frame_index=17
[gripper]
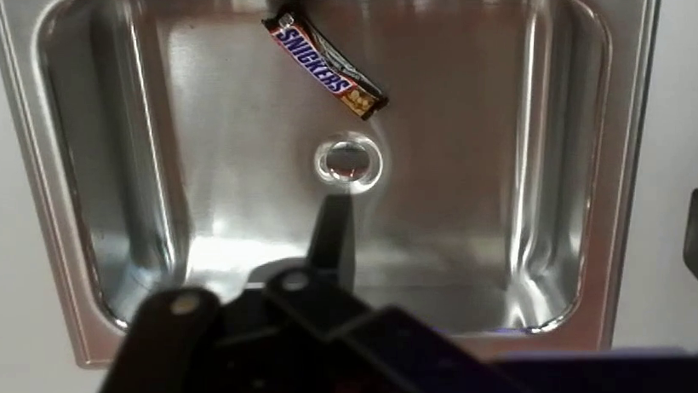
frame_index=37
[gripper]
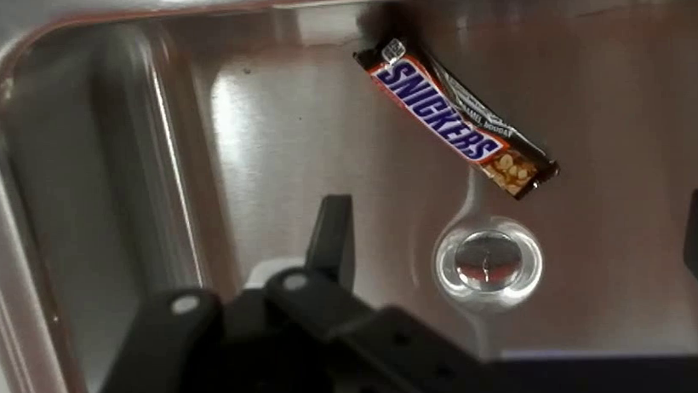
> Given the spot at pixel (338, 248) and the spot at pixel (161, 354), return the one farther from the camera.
The spot at pixel (338, 248).
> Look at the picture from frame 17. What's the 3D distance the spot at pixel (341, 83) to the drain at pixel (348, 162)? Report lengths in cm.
9.0 centimetres.
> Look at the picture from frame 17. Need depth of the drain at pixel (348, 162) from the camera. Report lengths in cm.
61.1 centimetres.
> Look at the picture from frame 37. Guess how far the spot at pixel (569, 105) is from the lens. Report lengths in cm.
34.2 centimetres.
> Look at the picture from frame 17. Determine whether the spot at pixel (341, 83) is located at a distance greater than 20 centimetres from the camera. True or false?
True.
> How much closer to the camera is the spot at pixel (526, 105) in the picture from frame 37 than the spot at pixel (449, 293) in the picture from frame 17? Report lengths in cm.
28.9 centimetres.
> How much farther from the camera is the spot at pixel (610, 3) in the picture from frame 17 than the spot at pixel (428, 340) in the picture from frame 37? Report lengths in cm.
32.6 centimetres.
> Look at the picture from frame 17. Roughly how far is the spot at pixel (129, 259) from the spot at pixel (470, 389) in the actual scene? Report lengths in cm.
57.7 centimetres.
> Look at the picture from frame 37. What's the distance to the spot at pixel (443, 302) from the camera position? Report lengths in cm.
40.7 centimetres.
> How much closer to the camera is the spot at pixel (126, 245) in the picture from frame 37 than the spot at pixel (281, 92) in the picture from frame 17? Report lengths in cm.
21.5 centimetres.
